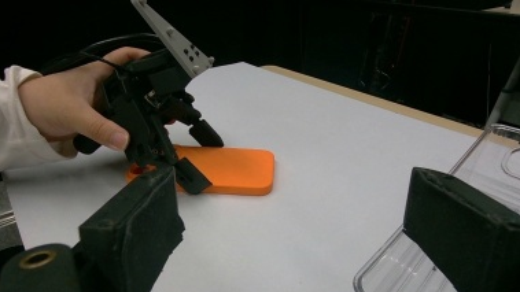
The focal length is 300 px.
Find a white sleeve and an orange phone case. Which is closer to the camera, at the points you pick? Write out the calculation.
White sleeve: pixel (14, 147), depth ≈ 26.6 cm
Orange phone case: pixel (236, 167), depth ≈ 31.9 cm
Comparison: 26.6 < 31.9
Closer to the camera: white sleeve
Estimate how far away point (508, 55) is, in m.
1.452
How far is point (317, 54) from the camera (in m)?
1.687
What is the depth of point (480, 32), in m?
1.489
